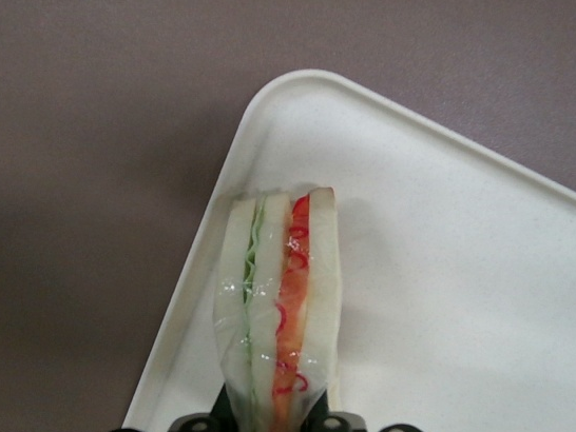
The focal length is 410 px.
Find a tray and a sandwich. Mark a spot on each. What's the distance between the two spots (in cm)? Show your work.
Tray: at (496, 312), depth ≈ 21.0 cm
Sandwich: at (276, 322), depth ≈ 13.3 cm
Gap across the image ≈ 10.4 cm
Depth gap = 21.0 - 13.3 = 7.7 cm
Total distance = √(gap across the image² + depth gap²) = √(10.4² + 7.7²) = 12.9 cm
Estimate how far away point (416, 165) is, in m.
0.196
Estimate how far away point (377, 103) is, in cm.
19.1
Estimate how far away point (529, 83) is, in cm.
18.6
